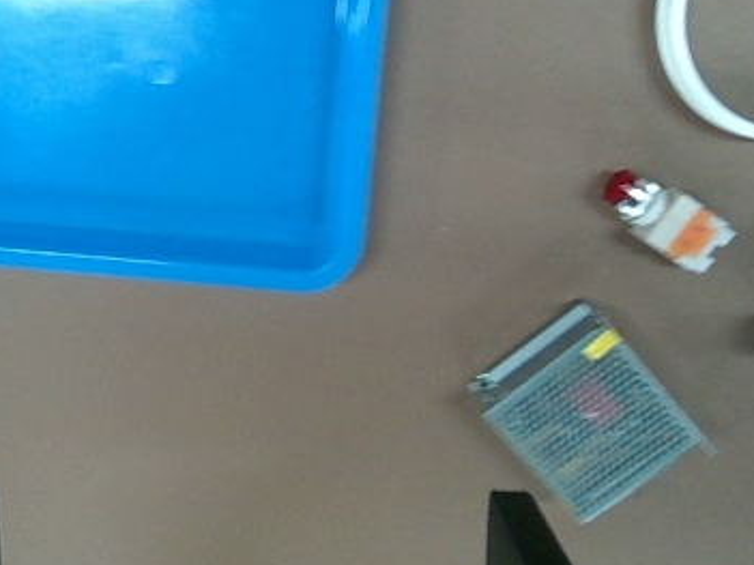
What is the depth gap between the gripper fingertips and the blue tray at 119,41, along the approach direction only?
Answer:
38.8 cm
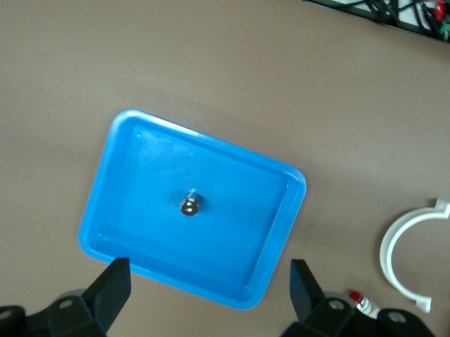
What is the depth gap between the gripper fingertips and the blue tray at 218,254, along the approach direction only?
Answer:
31.7 cm
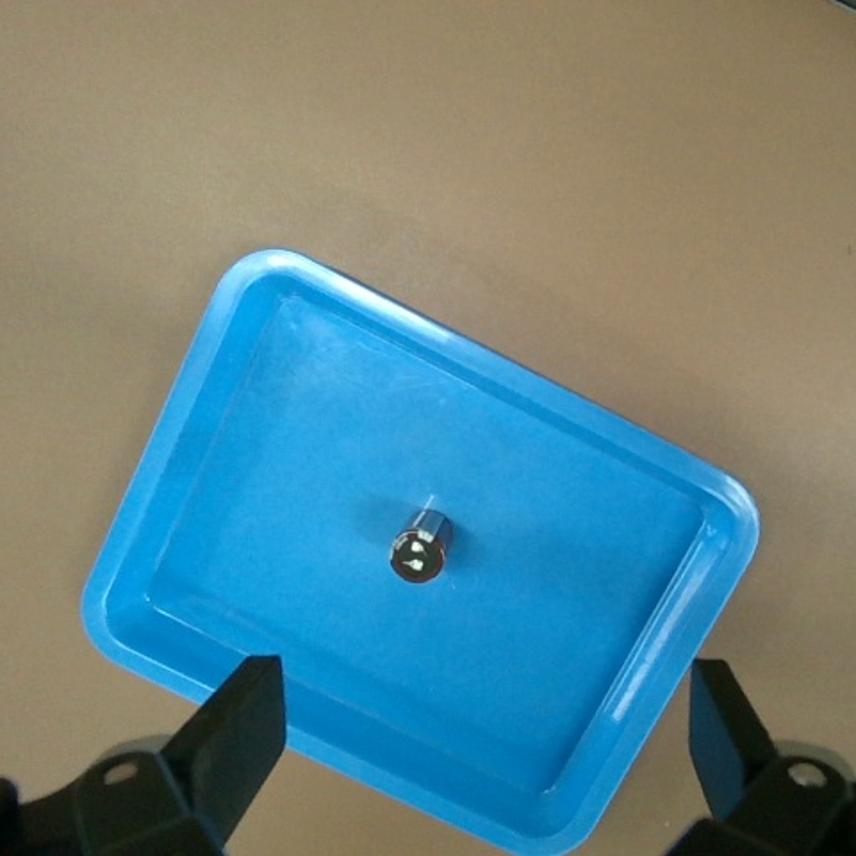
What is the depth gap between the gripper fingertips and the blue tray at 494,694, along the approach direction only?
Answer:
26.2 cm
